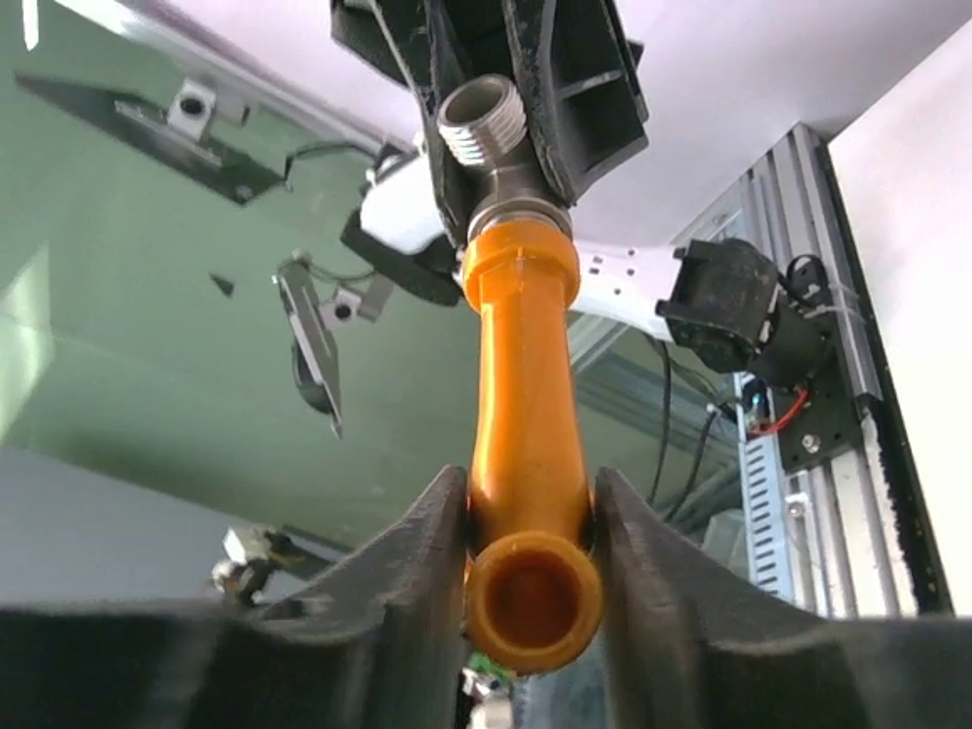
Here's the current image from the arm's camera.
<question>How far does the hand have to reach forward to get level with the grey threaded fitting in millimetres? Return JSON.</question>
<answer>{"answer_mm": 70}</answer>
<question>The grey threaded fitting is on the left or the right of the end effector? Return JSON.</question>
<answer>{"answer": "left"}</answer>
